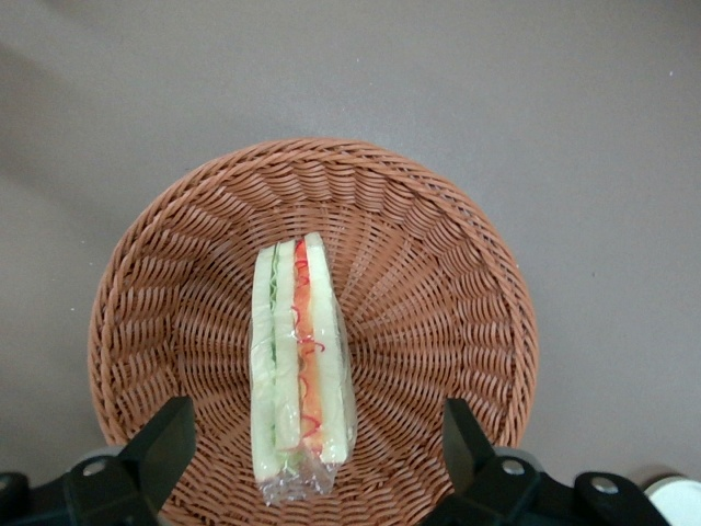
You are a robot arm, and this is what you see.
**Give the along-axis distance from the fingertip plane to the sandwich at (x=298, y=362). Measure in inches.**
2.6 inches

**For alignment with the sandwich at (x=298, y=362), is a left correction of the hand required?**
Yep

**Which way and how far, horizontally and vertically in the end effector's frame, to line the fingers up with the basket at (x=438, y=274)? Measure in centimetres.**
7.6 centimetres to the right, 2.2 centimetres up

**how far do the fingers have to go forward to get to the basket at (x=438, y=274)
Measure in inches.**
6.2 inches

